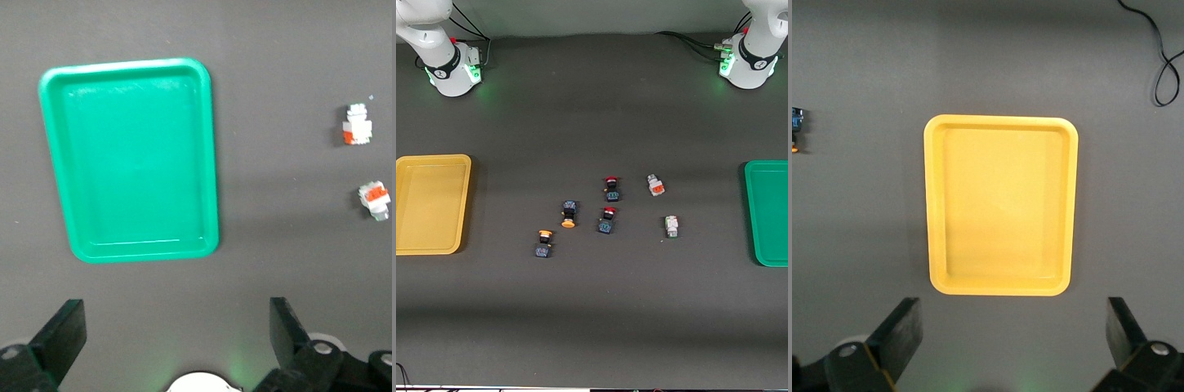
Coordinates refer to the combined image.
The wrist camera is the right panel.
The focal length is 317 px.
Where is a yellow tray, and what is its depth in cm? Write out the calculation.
Position in the image: (1000, 204)
Endpoints: (999, 295), (1001, 116)
Size in the image = sqrt((1001 - 999)^2 + (295 - 116)^2) = 179 px
Physical size ≈ 33.6 cm
Distance = focal length * physical size / size in the image = 317 * 33.6 / 179 = 59.5 cm
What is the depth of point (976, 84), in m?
0.553
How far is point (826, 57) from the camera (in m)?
0.542
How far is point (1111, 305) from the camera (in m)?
0.138
